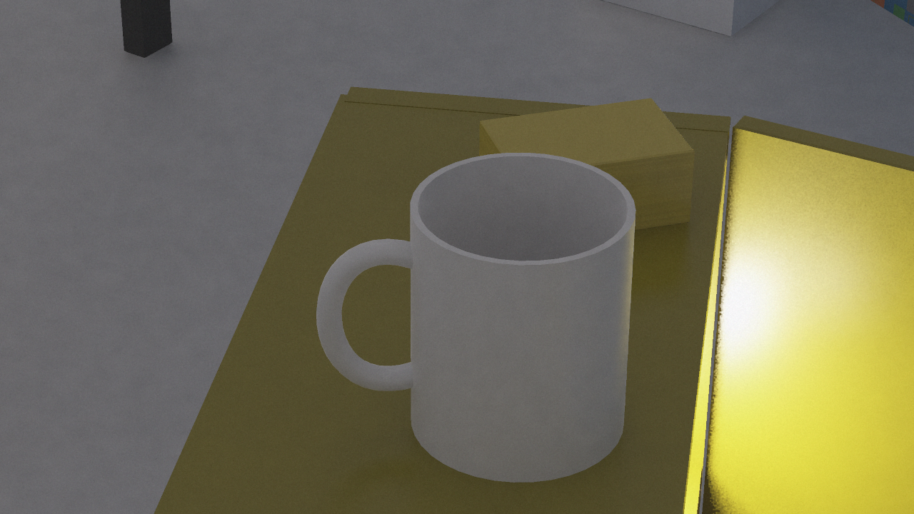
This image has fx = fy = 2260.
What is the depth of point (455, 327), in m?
0.84
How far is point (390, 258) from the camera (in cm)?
85.7
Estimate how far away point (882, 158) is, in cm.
109.8
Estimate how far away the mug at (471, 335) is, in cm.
88.6
